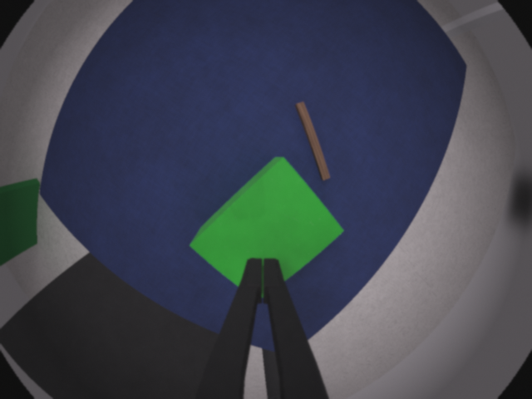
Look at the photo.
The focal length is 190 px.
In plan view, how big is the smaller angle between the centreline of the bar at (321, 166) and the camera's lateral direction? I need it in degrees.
approx. 69 degrees

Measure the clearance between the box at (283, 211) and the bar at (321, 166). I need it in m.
approx. 0.022 m

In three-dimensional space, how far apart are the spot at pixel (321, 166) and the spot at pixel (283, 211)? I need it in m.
approx. 0.072 m

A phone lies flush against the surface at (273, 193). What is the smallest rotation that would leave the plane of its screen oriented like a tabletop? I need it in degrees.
approx. 0 degrees

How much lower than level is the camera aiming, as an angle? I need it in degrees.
approx. 76 degrees

